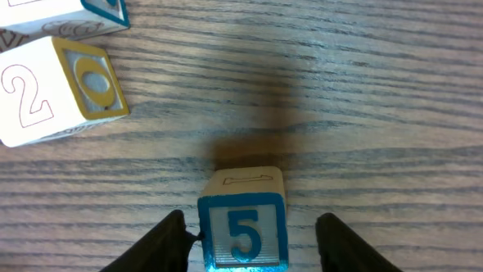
Q: Quick one: lateral offset from the jaws to the butterfly cube at column 68, row 10?
A: It's 6.1 centimetres left.
Q: Tell me how far into the scene the butterfly cube at column 68, row 10 sits, measured from the camera.
A: The depth is 8.4 centimetres.
Q: Compute the up-down displacement of the butterfly cube at column 68, row 10 from the gripper's pointing axis in the end effector's frame.
A: Go 7.1 centimetres up.
